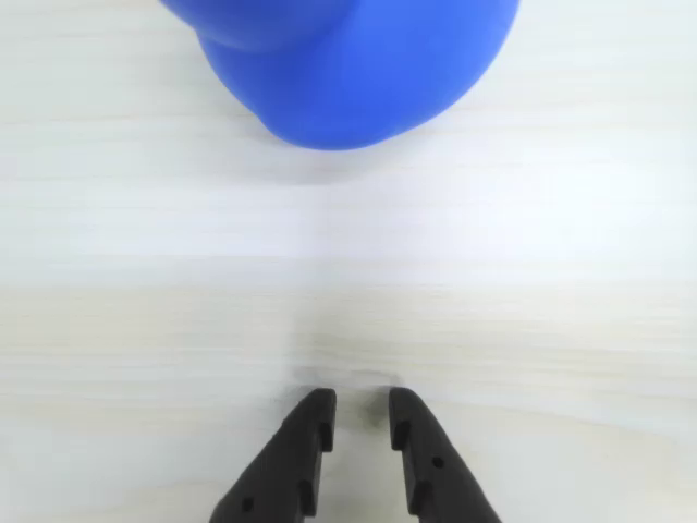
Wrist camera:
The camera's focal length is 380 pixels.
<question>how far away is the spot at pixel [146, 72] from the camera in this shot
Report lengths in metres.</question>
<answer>Approximately 0.123m</answer>
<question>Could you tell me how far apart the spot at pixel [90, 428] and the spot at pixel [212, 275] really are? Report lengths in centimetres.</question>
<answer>Approximately 6.5cm</answer>
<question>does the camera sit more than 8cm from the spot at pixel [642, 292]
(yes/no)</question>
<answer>Yes</answer>
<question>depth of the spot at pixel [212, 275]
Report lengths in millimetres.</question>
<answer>Approximately 121mm</answer>
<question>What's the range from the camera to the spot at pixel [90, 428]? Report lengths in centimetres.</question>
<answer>Approximately 12.4cm</answer>
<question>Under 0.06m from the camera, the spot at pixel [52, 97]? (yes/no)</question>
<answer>No</answer>
